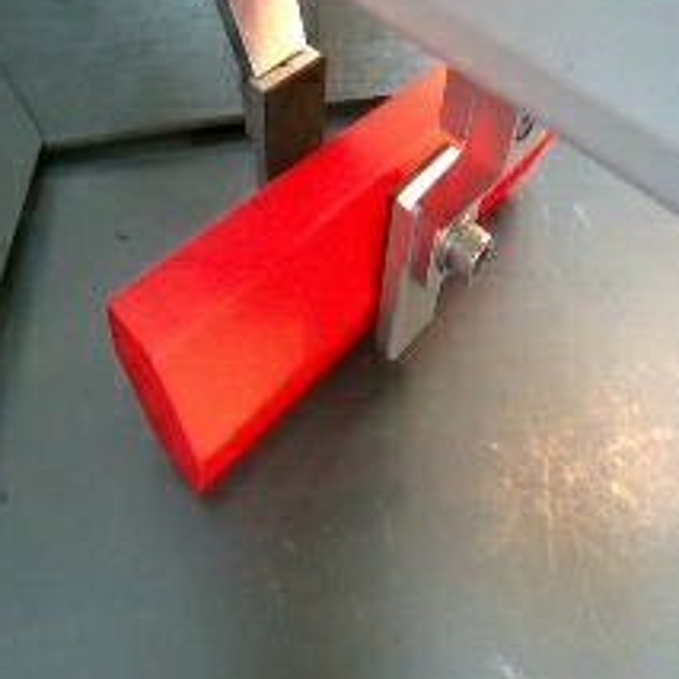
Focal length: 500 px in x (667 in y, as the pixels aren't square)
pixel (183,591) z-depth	114 mm
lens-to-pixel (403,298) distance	124 mm
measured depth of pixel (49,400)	142 mm
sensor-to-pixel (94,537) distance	120 mm
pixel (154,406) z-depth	113 mm
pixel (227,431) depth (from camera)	110 mm
